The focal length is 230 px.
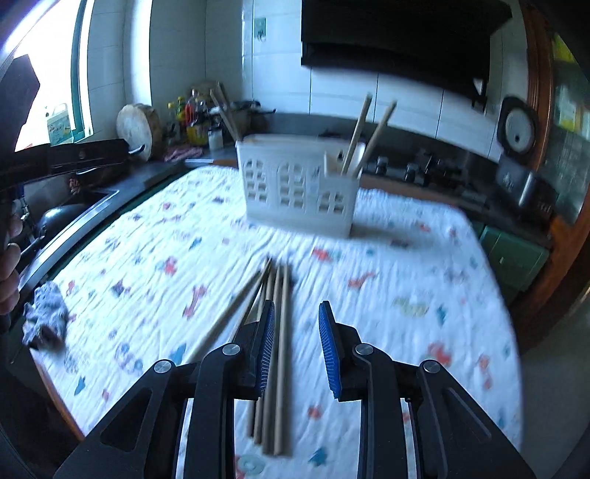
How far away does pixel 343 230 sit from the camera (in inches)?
14.08

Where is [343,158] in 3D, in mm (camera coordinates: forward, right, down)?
(336, 79, -148)

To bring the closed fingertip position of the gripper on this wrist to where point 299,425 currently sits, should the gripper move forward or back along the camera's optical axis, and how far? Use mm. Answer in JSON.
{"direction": "forward", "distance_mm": 27}

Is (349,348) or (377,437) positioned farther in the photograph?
(349,348)

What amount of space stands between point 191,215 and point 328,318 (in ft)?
1.339

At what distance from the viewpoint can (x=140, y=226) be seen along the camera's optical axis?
1.306ft

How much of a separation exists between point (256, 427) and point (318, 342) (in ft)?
0.360

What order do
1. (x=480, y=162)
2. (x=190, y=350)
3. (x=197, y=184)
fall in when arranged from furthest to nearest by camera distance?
1. (x=480, y=162)
2. (x=197, y=184)
3. (x=190, y=350)

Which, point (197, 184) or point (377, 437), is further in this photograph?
point (197, 184)

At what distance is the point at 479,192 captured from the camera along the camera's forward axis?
25.91 inches

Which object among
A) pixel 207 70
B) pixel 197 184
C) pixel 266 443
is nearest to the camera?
pixel 266 443

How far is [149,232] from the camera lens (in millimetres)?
378

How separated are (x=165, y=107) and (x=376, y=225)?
1099 mm

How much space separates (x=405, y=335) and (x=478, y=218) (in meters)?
0.604

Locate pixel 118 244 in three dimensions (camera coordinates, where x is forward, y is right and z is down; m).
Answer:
(0.351, -0.346, -0.013)

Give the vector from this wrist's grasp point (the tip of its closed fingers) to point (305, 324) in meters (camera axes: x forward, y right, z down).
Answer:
(0.113, 0.011, 0.044)

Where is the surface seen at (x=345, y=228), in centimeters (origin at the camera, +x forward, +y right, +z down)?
(35.5, 8.2, -3.6)

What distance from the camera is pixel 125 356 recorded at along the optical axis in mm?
191

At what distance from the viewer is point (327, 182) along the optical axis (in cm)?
31.3

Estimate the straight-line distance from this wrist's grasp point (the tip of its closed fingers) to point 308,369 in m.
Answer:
0.108

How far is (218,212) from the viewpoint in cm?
43.4

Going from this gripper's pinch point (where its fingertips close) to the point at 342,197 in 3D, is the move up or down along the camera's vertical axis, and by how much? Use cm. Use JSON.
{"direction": "up", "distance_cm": 11.5}

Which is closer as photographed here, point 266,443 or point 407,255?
point 266,443

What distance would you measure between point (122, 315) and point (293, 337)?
0.230 m

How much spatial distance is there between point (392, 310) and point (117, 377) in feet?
1.110

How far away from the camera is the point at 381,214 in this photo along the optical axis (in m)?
0.435

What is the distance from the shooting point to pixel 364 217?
0.423 metres
